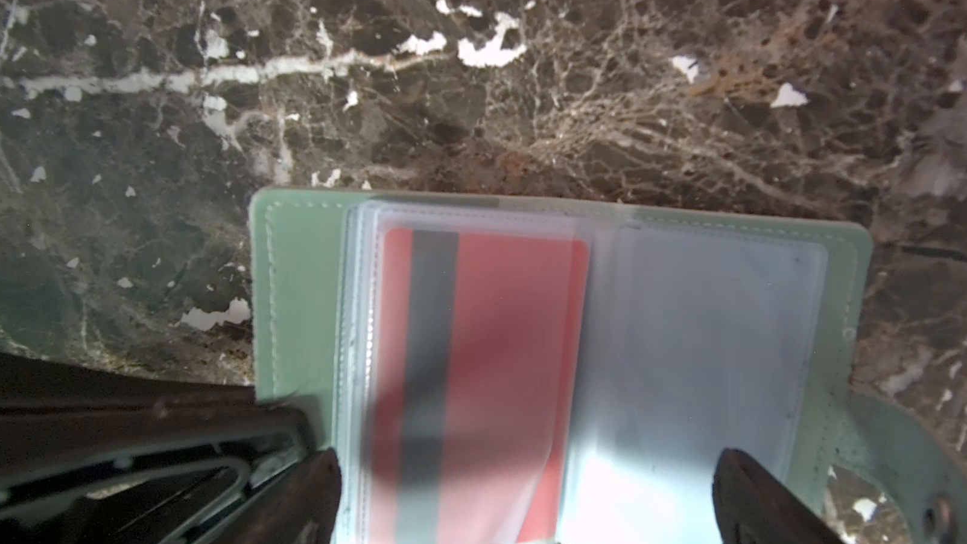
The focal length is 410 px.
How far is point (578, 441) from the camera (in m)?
0.121
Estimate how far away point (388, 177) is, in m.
0.134
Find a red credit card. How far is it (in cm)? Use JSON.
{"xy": [481, 299], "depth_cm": 10.2}
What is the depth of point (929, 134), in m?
0.105
